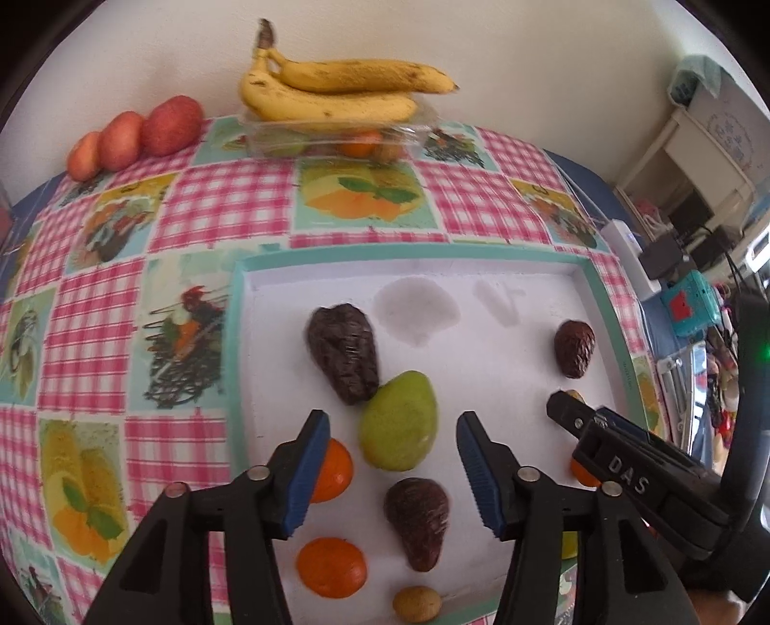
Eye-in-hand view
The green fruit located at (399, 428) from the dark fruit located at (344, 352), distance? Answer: The actual distance between the green fruit located at (399, 428) and the dark fruit located at (344, 352) is close to 46 mm.
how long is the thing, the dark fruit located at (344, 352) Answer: The length of the dark fruit located at (344, 352) is about 53 mm.
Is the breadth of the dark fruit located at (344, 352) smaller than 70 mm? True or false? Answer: True.
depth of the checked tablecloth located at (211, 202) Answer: The checked tablecloth located at (211, 202) is at a depth of 198 mm.
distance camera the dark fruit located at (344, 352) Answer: As far as I can tell, the dark fruit located at (344, 352) is 146 mm from the camera.
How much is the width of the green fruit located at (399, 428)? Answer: In reality, the green fruit located at (399, 428) is 38 mm wide.
